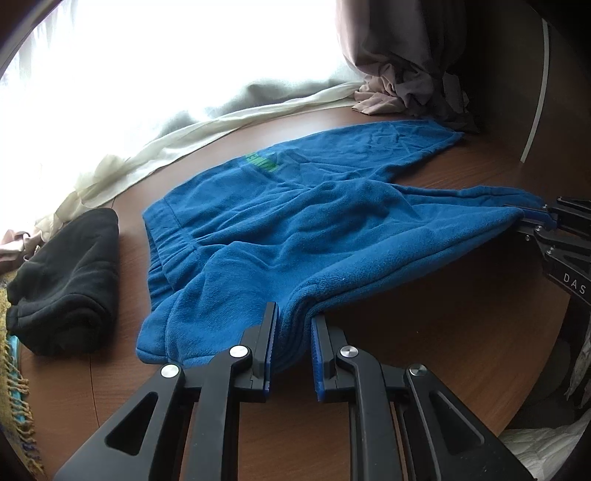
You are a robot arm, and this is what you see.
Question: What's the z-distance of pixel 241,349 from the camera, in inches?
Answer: 3.1 inches or so.

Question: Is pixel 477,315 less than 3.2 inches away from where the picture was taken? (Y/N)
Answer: N

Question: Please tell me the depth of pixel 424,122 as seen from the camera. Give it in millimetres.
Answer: The camera is 391 millimetres from pixel 424,122.

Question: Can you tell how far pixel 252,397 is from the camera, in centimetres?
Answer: That's 6.5 centimetres.

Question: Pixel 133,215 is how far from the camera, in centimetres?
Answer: 28.8 centimetres from the camera.

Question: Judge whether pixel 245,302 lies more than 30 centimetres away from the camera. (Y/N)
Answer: N

